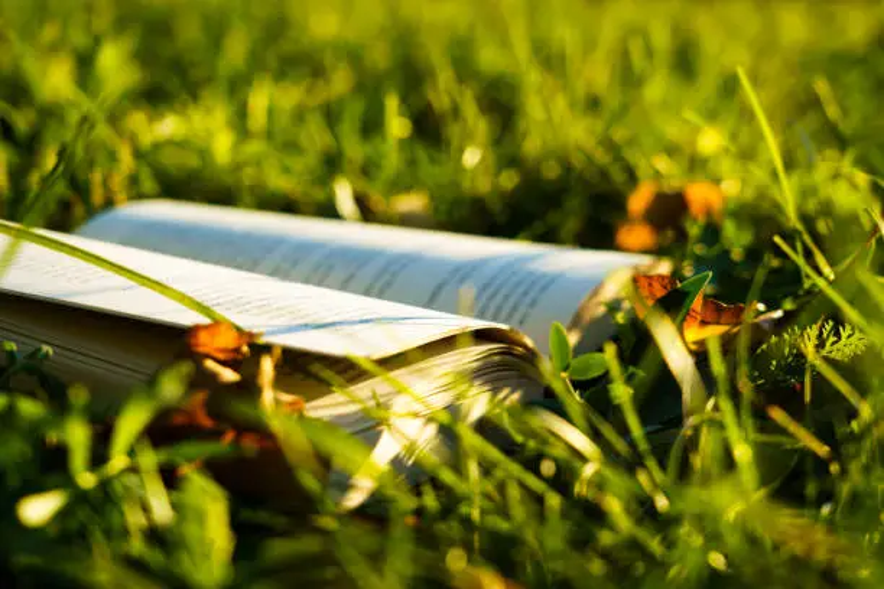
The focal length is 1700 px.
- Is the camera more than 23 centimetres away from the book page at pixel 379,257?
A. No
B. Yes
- B.
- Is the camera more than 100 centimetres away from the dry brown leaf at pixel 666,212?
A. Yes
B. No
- B.
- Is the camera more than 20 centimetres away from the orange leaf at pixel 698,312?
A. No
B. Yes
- B.
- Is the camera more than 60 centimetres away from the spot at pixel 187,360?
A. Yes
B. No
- B.
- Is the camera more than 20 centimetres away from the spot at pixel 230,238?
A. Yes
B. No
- A.
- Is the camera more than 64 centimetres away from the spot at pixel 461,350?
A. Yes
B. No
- B.
